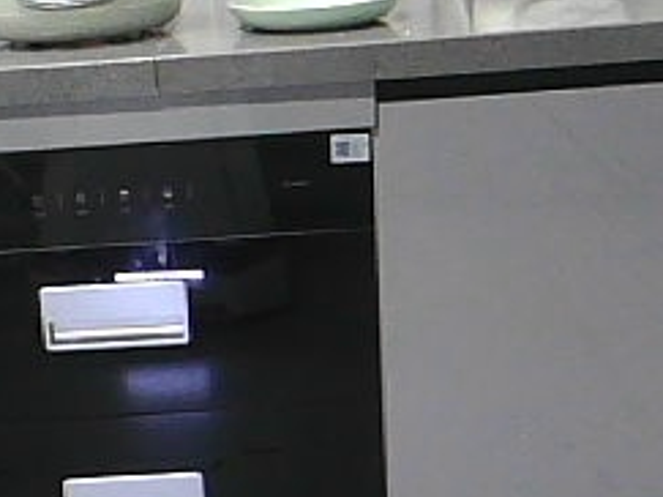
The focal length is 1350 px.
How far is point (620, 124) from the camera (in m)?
1.403
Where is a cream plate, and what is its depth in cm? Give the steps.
Position in the image: (306, 6)
Opposite edges: (233, 12), (394, 4)
Size in pixels = √((394 − 233)² + (12 − 4)²) = 161 px
Actual size ≈ 17.5 cm
Depth = focal length × actual size / size in pixels = 1350 × 17.5 / 161 = 146.7 cm
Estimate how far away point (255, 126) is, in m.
1.419
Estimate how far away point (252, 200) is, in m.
1.449
